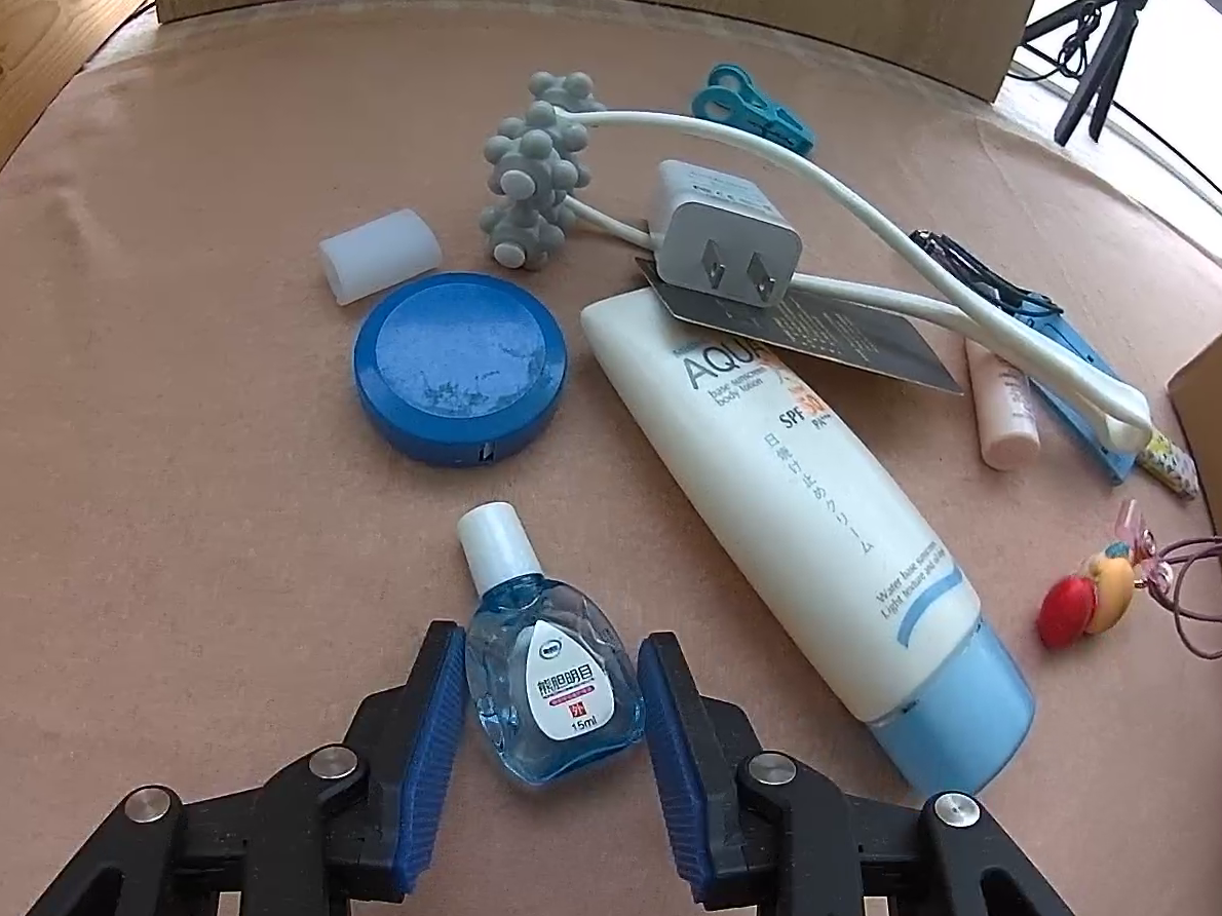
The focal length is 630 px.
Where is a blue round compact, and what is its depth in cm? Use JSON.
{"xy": [460, 367], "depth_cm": 14.0}
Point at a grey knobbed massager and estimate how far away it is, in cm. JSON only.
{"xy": [535, 175], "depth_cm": 13.7}
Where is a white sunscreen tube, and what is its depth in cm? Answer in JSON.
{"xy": [807, 519], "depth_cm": 12.0}
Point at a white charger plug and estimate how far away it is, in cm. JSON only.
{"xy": [725, 231], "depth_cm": 14.5}
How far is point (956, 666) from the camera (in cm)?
10.6
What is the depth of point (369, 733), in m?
0.087
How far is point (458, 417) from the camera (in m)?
0.135
